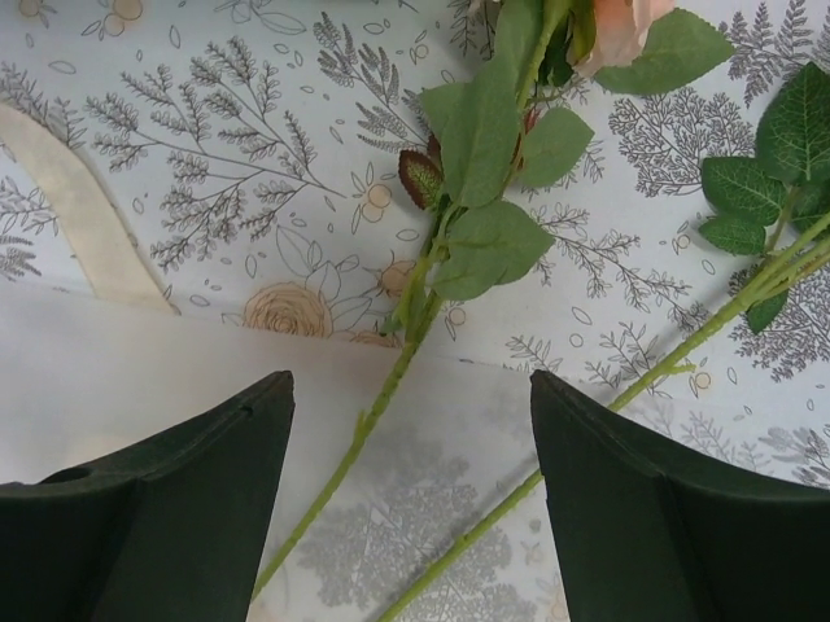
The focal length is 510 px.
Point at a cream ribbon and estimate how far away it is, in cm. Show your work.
Position in the image: (113, 268)
Endpoints: (59, 224), (105, 196)
Size in the image = √((105 - 59)² + (224 - 196)²) = 54 px
Physical size ≈ 2.4 cm
Distance = focal length · physical size / size in the image = 510 · 2.4 / 54 = 22.7 cm
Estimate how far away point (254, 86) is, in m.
0.225
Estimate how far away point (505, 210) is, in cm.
18.8
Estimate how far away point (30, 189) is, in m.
0.222
